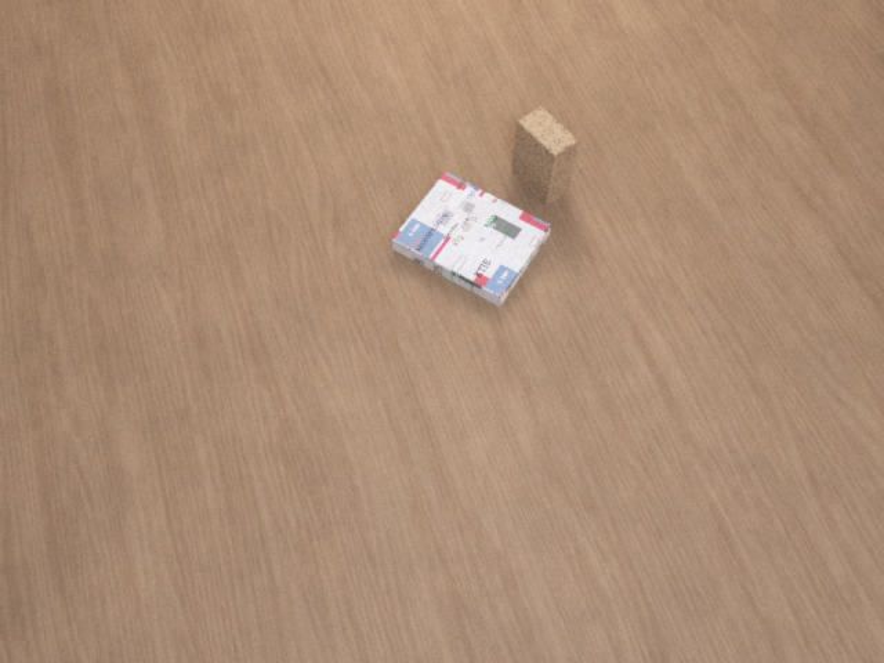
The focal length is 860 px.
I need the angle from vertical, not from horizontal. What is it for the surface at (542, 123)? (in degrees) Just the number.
90
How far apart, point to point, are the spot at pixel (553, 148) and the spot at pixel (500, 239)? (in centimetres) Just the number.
7.6
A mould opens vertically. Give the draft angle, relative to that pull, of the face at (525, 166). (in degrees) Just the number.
0
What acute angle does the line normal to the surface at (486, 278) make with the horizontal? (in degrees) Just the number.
89
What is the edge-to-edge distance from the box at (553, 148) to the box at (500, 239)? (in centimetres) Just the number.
2.2
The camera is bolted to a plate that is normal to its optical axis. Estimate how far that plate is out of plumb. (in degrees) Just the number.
62
